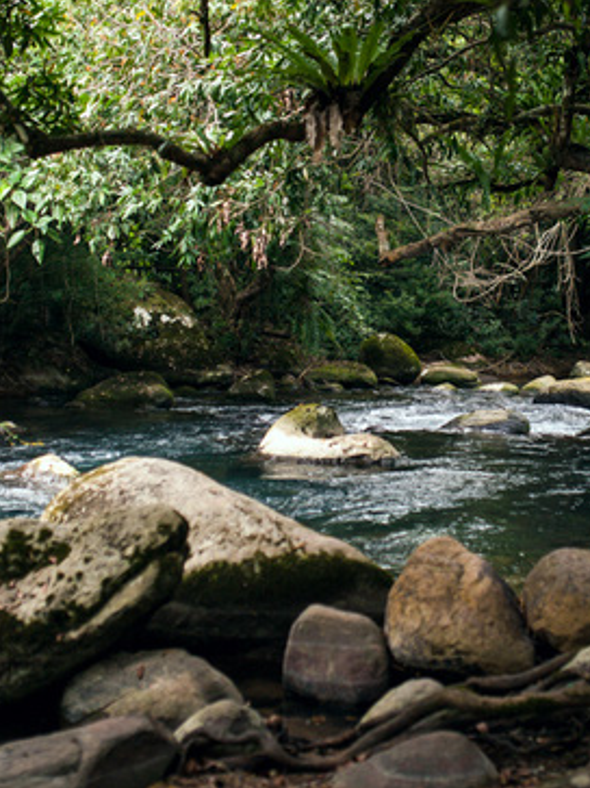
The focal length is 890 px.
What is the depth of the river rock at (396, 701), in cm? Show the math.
Edges: (357, 724), (436, 680)
Real size ≈ 36.3 cm
Size in pixels = √((436 − 357)² + (724 − 680)²) = 90 px
Distance from the camera = focal length × real size / size in pixels = 890 × 36.3 / 90 = 359.0 cm
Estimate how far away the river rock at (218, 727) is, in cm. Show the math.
Edges: (172, 736), (266, 723)
Real size ≈ 35.0 cm
Size in pixels = √((266 − 172)² + (736 − 723)²) = 95 px
Distance from the camera = focal length × real size / size in pixels = 890 × 35.0 / 95 = 327.9 cm
